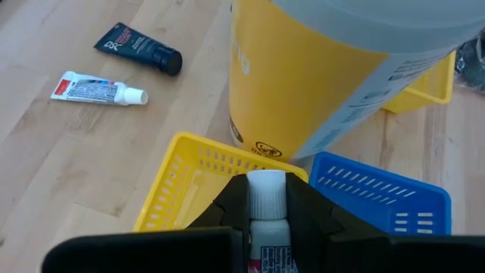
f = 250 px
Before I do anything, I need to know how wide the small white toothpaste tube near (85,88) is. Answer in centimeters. 2.7 cm
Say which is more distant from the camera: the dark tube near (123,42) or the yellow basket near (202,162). the dark tube
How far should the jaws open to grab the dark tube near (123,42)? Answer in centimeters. 3.1 cm
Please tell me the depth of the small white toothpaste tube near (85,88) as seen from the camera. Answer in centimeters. 25.4 cm
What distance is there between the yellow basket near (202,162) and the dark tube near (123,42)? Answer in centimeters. 17.2 cm
